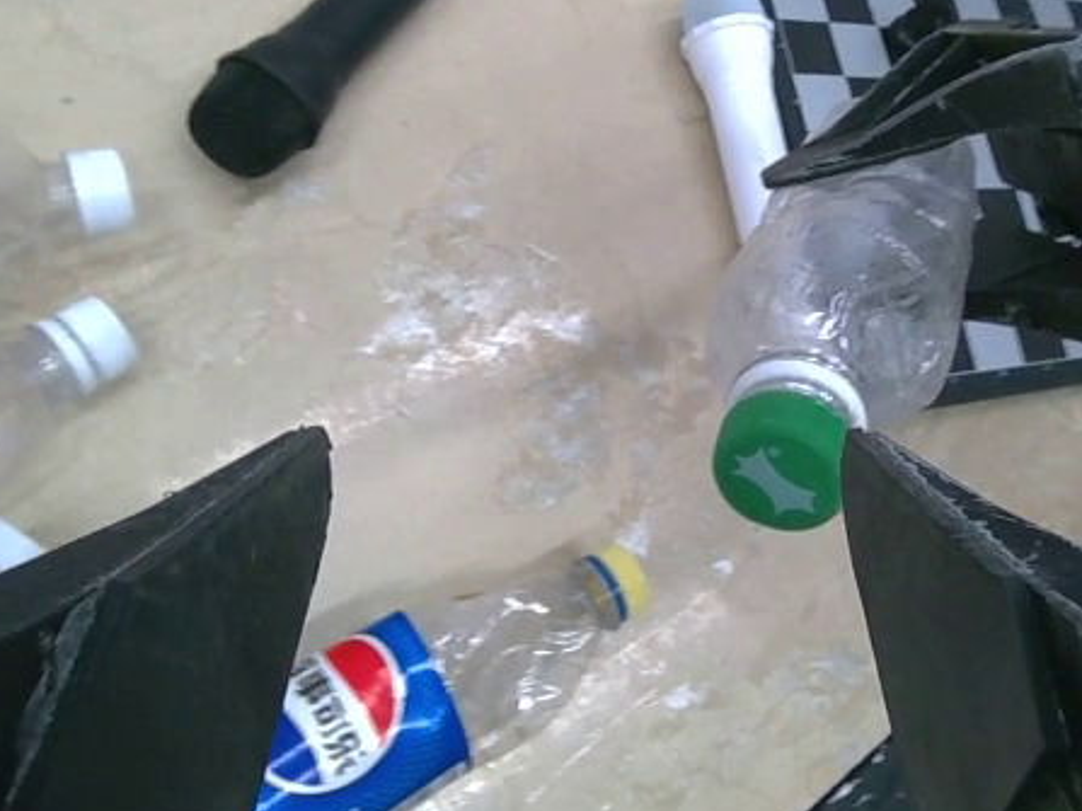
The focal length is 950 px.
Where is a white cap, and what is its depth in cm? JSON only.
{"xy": [100, 180], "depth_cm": 32.9}
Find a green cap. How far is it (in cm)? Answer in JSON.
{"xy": [783, 439], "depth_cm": 19.1}
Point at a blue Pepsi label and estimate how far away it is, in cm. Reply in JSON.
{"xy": [369, 737], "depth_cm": 30.7}
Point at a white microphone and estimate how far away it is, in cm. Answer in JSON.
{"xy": [729, 30], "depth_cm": 48.5}
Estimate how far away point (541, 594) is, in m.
0.363
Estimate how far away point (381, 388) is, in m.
0.398
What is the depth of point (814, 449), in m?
0.190
